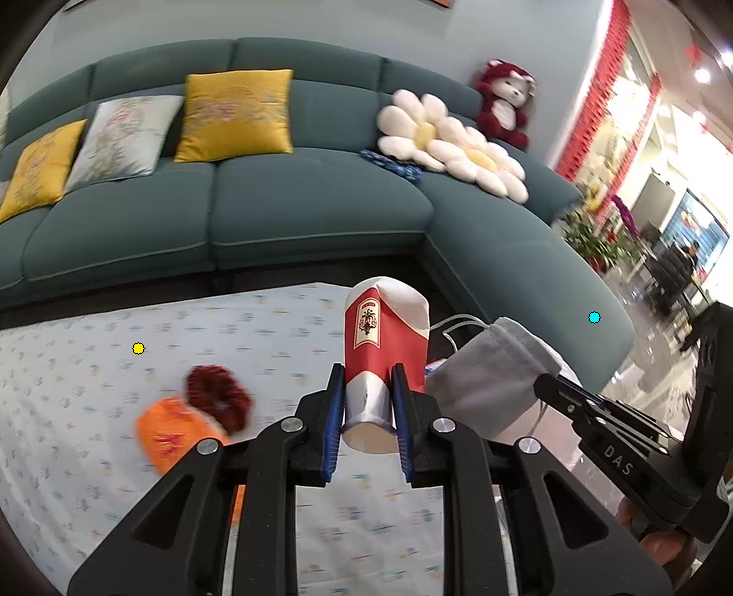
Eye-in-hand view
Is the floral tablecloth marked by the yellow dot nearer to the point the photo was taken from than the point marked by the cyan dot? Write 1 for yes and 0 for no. 1
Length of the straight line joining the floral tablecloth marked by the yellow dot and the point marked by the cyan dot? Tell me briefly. approx 105.8cm
